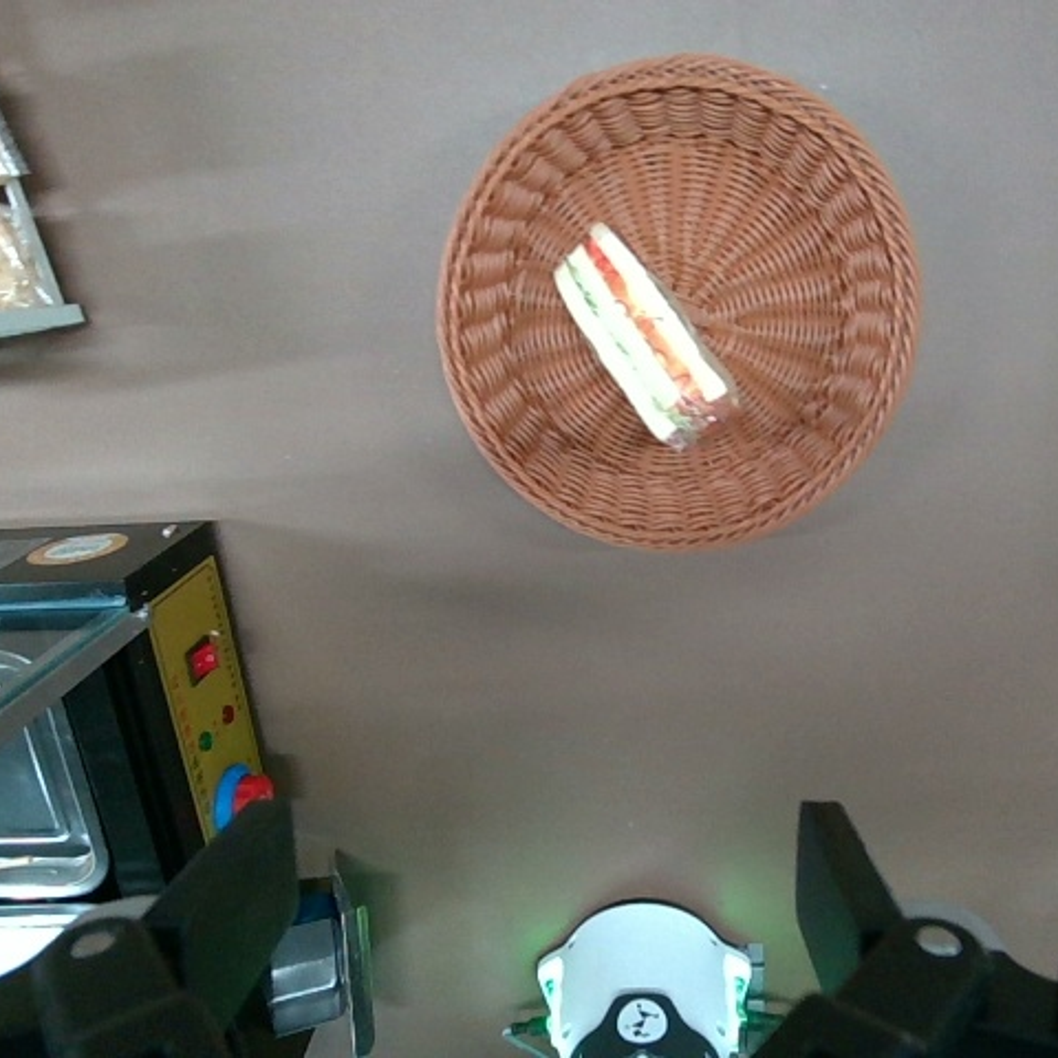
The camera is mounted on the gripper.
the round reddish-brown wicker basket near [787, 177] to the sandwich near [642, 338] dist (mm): 149
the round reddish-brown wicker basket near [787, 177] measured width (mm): 288
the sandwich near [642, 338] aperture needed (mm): 54
